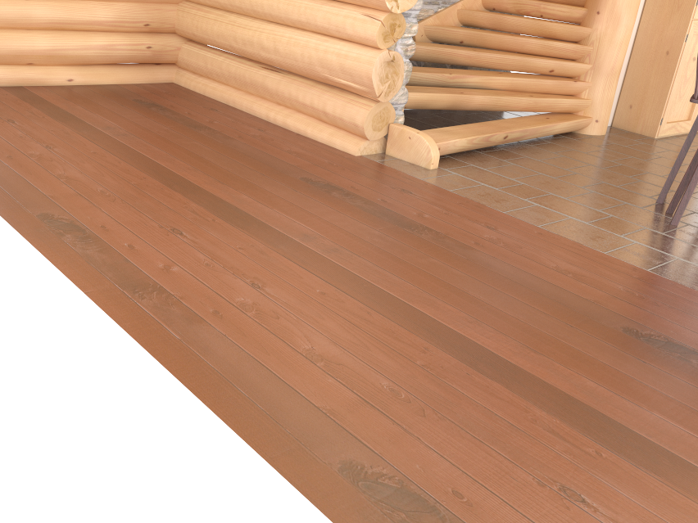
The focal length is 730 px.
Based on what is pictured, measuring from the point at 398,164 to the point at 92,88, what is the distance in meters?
3.41

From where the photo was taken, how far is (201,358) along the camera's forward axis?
9.80 feet

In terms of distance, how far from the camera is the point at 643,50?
27.8ft

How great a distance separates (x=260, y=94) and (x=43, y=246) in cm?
380

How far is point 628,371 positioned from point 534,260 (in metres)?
1.25

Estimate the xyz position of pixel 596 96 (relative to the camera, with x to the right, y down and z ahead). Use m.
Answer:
(2.74, -1.83, 8.14)

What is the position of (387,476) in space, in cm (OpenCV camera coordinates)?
(13, 73, 244)

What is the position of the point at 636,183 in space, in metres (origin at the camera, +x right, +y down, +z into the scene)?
(2.56, -0.69, 6.50)

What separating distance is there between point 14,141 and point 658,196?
5.18 meters

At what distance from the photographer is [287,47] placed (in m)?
6.65

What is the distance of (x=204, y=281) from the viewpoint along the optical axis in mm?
3652

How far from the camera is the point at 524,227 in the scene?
5008 millimetres

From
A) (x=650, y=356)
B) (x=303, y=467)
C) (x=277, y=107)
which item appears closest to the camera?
(x=303, y=467)

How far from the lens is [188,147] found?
585 centimetres

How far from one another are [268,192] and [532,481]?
10.1ft

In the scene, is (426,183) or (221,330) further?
(426,183)

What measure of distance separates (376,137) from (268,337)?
11.2ft

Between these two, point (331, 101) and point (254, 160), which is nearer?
point (254, 160)

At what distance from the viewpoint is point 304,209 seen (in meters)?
4.83

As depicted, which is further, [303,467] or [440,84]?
[440,84]

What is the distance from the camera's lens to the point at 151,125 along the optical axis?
6347mm

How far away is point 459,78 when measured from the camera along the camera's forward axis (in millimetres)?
7442

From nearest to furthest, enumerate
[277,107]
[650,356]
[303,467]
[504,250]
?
1. [303,467]
2. [650,356]
3. [504,250]
4. [277,107]
